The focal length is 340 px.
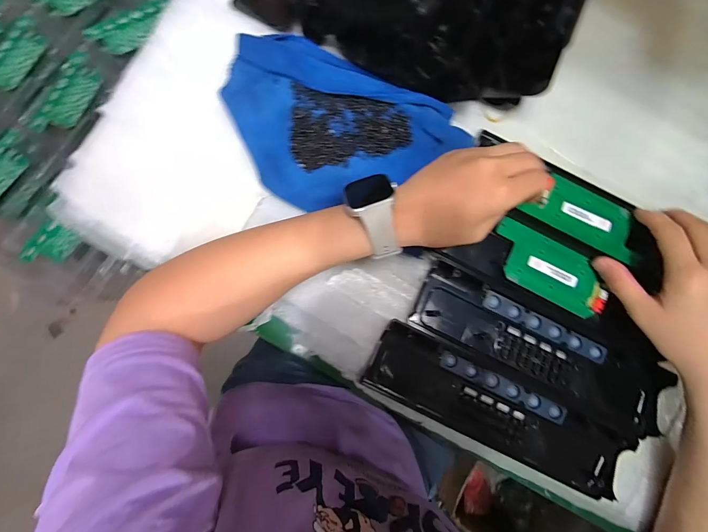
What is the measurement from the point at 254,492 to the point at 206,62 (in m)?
0.37

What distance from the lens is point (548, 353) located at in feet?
1.07

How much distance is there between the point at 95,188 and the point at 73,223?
0.04 m

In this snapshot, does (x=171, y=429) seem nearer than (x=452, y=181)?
Yes

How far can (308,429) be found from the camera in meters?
0.41

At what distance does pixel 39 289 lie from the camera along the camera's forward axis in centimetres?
46.9

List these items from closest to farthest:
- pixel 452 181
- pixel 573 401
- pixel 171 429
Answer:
pixel 171 429 < pixel 452 181 < pixel 573 401

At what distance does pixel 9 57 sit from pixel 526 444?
855mm

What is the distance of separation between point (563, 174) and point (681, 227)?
0.10m

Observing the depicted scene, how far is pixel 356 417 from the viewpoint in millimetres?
447

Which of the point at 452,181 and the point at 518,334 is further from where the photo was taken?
the point at 518,334

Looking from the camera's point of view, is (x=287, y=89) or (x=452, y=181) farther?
(x=287, y=89)

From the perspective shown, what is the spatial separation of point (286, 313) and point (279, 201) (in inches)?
4.22

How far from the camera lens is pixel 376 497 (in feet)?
0.95

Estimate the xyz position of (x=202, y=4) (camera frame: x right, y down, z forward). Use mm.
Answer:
(-148, -254, 327)

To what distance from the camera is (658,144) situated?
34.5cm

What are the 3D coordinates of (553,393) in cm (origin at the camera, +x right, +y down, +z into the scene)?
(18.7, 11.9, 32.1)

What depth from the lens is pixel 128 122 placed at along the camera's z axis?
321mm

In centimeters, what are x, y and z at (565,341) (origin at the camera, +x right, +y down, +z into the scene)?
(20.3, 7.2, 33.0)

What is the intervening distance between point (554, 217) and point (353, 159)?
204 mm

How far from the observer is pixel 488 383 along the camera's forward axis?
0.32m

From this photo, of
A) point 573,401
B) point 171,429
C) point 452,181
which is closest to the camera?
point 171,429

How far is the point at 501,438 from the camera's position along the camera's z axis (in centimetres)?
31.9
